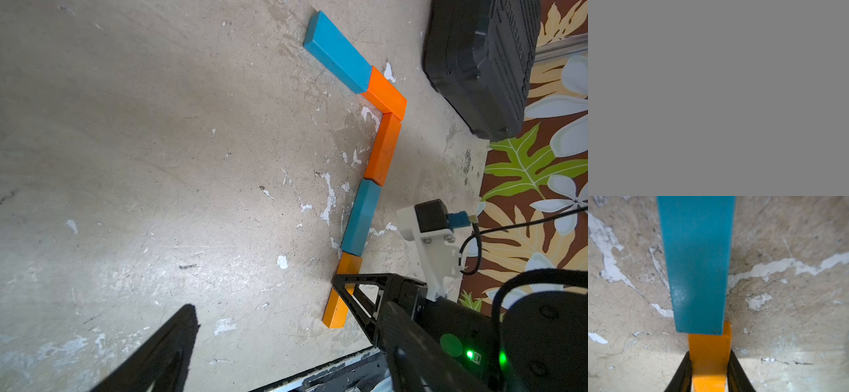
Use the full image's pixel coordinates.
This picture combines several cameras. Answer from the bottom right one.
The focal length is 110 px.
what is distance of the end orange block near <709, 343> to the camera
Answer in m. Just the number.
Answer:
0.072
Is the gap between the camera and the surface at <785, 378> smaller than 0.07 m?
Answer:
No.
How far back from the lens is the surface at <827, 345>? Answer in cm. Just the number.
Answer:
9.2
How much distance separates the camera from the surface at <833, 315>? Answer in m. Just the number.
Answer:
0.079
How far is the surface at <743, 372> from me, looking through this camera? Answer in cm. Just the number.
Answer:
7.1
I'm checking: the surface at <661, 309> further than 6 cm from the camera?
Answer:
Yes.
